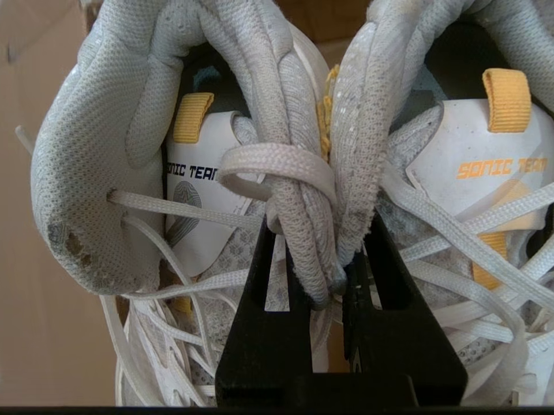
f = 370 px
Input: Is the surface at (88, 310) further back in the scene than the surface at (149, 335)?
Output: yes
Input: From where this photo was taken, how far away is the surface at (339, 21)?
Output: The surface at (339, 21) is at a depth of 0.291 m.
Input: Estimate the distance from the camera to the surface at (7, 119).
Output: By my estimate, the surface at (7, 119) is 0.359 m from the camera.
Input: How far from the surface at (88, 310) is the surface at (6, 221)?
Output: A straight line from the surface at (6, 221) to the surface at (88, 310) would be 0.186 m long.
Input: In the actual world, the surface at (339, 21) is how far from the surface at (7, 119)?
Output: The surface at (339, 21) and the surface at (7, 119) are 0.320 m apart.
